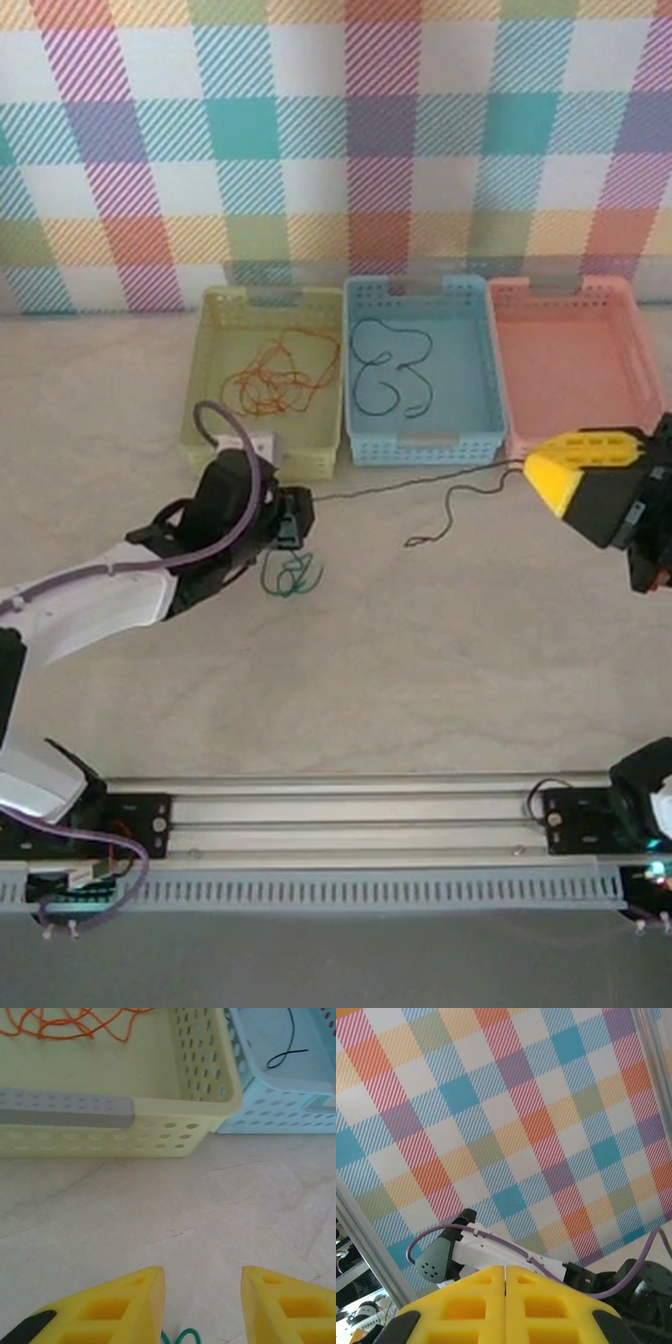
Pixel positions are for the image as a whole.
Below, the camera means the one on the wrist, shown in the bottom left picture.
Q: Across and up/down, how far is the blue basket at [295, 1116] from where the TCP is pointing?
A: Shift 82 mm to the right and 15 mm up.
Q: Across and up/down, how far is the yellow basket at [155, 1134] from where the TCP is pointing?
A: Shift 30 mm to the left and 18 mm up.
